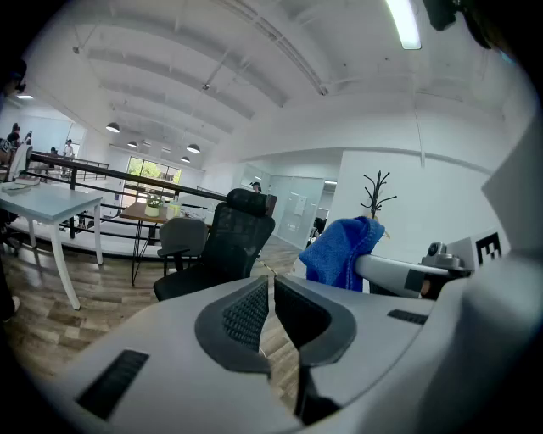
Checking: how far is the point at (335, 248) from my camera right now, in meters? ~0.122 m
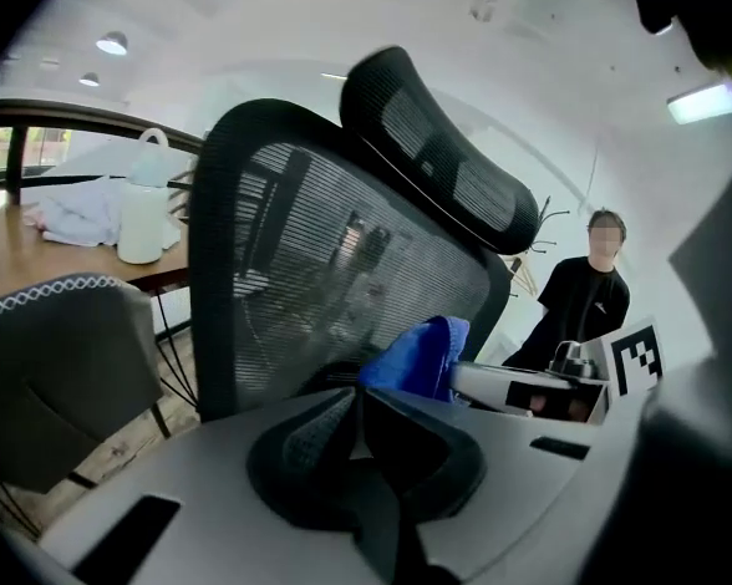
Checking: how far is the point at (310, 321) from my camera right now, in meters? ~0.204 m
